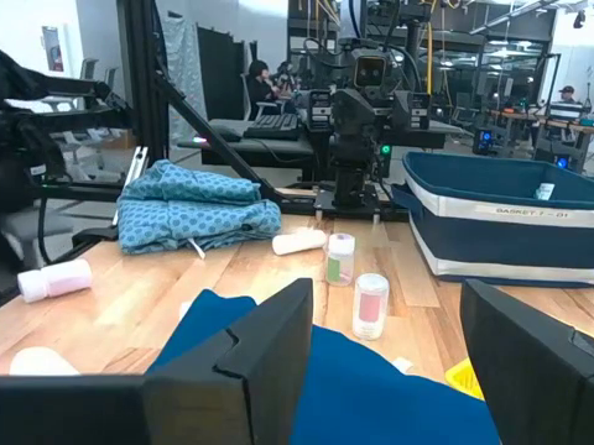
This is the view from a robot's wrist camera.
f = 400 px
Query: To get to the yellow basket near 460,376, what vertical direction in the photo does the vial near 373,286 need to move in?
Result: down
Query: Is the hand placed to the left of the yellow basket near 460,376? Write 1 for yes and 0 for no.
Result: 1
